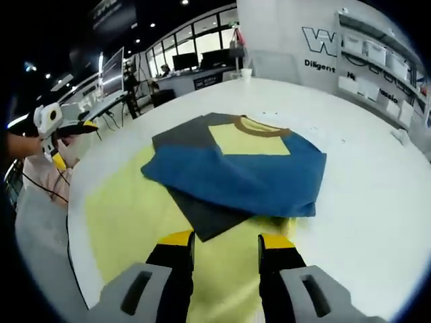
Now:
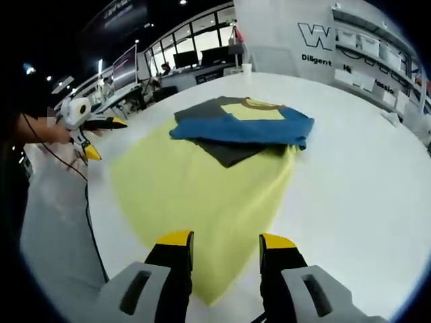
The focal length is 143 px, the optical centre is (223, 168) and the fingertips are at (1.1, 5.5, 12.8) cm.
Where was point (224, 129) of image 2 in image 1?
[206, 175]
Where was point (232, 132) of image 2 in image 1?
[215, 184]
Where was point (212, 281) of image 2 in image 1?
out of view
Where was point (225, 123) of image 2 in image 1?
[209, 164]
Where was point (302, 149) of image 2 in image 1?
[310, 216]
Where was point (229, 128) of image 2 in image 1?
[212, 173]
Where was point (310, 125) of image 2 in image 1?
[321, 168]
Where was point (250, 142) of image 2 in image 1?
[238, 209]
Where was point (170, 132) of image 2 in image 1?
[142, 169]
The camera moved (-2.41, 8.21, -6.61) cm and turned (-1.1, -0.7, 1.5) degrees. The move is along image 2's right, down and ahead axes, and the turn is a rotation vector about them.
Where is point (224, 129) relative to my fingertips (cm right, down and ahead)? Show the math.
Same point in image 1: (206, 175)
Lens distortion: small
Without the rotation = (206, 175) rotated by (1.1, 0.7, -1.5) degrees = (208, 173)
Shift in y = 173 - 129 = 44 px
Pixels from centre = 173 - 168 = 5 px
Depth = (focal length * move down - pixels from centre * move ahead) / shift = (143 * 8.21 - 5 * (-6.61)) / 44 = (1174.03 - (-33.05)) / 44 = 1207.08 / 44 = 27.4 cm
Right of the camera ~ 0.2 cm
Down from the camera ~ -7.6 cm
From the fingertips = (right, down, depth) - fingertips = (0.2, -7.6, 27.4) - (1.1, 5.5, 12.8) = (-0.9, -13.1, 14.6) cm
Would the fingertips close on that exact spot? no
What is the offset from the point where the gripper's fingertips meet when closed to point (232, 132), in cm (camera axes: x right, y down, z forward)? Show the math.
Same point in image 1: (215, 184)
Lens distortion: small
Without the rotation = (215, 184) rotated by (1.1, 0.7, -1.5) degrees = (217, 181)
Shift in y = 181 - 132 = 49 px
Pixels from centre = 181 - 168 = 13 px
Depth = (focal length * move down - pixels from centre * move ahead) / shift = (143 * 8.21 - 13 * (-6.61)) / 49 = (1174.03 - (-85.93)) / 49 = 1259.96 / 49 = 25.7 cm
Right of the camera = (x - centre x) * depth / focal length = (232 - 223) * 25.7 / 143 = 1.6 cm
Down from the camera = (y - centre y) * depth / focal length = (132 - 168) * 25.7 / 143 = -6.5 cm
From the fingertips = (right, down, depth) - fingertips = (1.6, -6.5, 25.7) - (1.1, 5.5, 12.8) = (0.5, -12.0, 12.9) cm
Would the fingertips close on that exact spot? no
